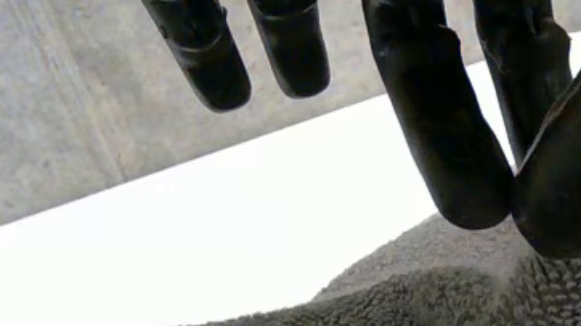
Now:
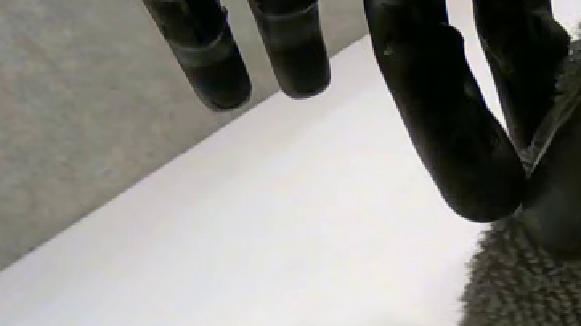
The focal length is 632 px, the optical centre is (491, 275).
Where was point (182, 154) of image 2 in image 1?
[49, 211]
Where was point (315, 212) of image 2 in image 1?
[120, 315]
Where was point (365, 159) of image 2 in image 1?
[216, 258]
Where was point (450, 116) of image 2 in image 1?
moved
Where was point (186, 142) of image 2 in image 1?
[59, 197]
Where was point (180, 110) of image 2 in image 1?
[60, 161]
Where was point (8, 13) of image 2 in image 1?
out of view
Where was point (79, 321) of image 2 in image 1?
out of view
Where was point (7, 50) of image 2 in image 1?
out of view
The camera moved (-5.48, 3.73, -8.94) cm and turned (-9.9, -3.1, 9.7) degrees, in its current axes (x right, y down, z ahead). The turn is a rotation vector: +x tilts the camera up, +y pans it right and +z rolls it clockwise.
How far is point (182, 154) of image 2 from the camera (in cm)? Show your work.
In image 1: (49, 211)
Lens distortion: small
Without the rotation = (49, 211) rotated by (9.9, 3.1, -9.7) degrees = (76, 175)
Parallax in x = 76 - 182 = -106 px
Pixels from centre = 76 - 491 = -415 px
Depth = (focal length × move right - pixels from centre × move ahead) / parallax = (632 × (-5.48) - (-415) × (-8.94)) / (-106) = (-3463.36 - 3710.1) / (-106) = -7173.46 / (-106) = 67.7 cm
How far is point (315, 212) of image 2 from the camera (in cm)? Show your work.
In image 1: (120, 315)
Lens distortion: small
Without the rotation = (120, 315) rotated by (9.9, 3.1, -9.7) degrees = (168, 264)
Parallax in x = 168 - 315 = -147 px
Pixels from centre = 168 - 491 = -323 px
Depth = (focal length × move right - pixels from centre × move ahead) / parallax = (632 × (-5.48) - (-323) × (-8.94)) / (-147) = (-3463.36 - 2887.62) / (-147) = -6350.98 / (-147) = 43.2 cm
